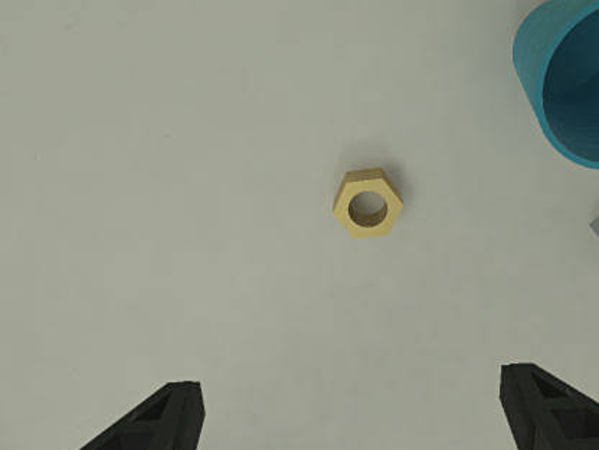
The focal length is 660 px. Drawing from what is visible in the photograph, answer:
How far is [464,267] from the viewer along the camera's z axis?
36.9cm

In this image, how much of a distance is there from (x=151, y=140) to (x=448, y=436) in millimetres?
261

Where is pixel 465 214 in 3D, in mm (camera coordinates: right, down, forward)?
(92, -6, 356)

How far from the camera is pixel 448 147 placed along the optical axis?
0.341 metres

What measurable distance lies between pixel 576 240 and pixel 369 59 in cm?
15.5

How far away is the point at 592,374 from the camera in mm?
395

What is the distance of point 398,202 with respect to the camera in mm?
337

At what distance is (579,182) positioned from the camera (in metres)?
0.344

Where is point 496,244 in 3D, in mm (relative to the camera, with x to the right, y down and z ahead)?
(111, 11, 362)

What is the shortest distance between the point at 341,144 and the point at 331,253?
6.4 centimetres

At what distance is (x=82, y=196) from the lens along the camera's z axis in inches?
14.40

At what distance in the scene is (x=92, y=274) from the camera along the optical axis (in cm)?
38.6

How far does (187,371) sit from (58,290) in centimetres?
8.9

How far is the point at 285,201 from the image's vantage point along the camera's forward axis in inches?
14.15
